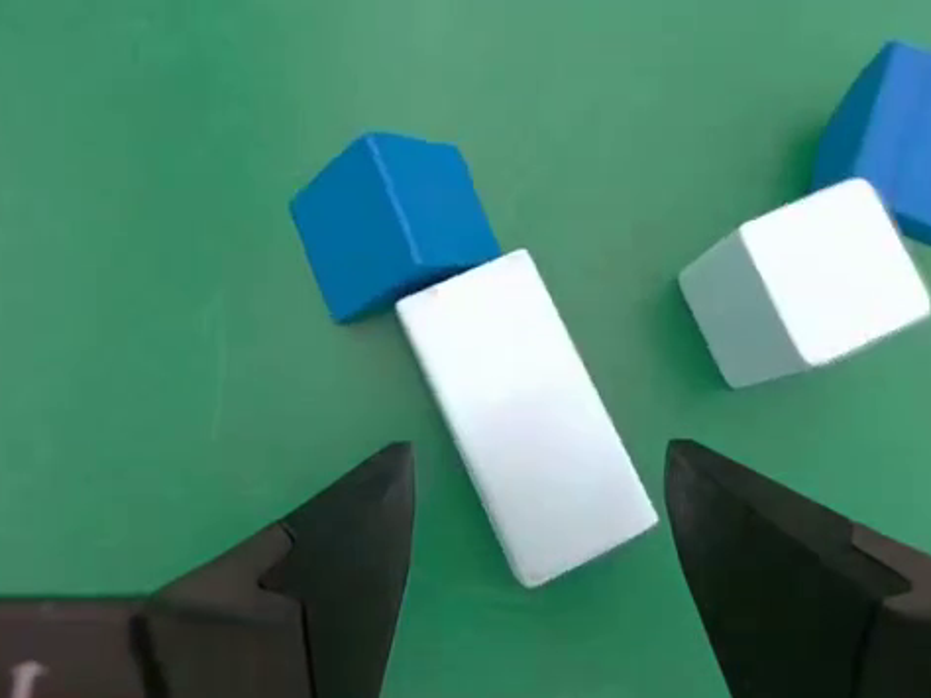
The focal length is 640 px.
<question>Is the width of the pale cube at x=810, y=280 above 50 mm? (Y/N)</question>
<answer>N</answer>
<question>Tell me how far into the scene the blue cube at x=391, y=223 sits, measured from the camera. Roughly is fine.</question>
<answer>~119 mm</answer>
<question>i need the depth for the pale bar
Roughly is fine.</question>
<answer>~118 mm</answer>
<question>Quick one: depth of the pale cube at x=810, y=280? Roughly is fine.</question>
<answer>~112 mm</answer>
